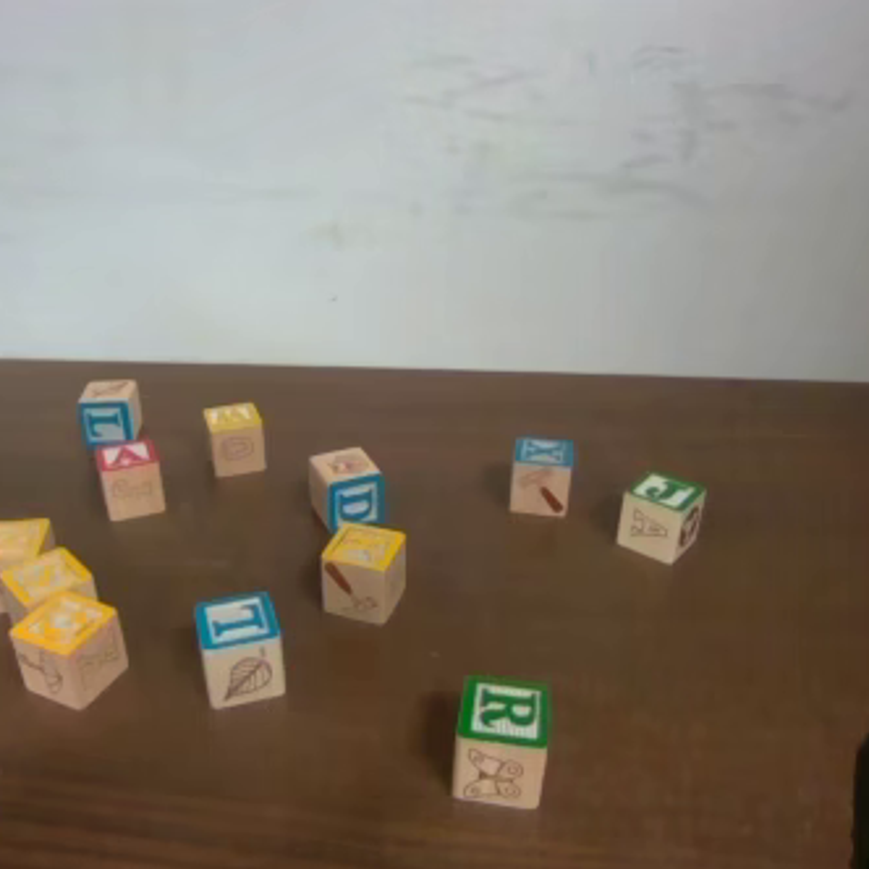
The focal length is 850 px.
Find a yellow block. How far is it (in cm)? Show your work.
Position in the image: (365, 545)
Edges: (333, 541), (400, 551)
Size in pixels = √((400 - 333)² + (551 - 541)²) = 68 px
True size ≈ 3.1 cm
Depth = focal length × true size / size in pixels = 850 × 3.1 / 68 = 38.8 cm
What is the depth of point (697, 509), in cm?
42.8
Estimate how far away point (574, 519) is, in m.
0.462
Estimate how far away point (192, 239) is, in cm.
60.8
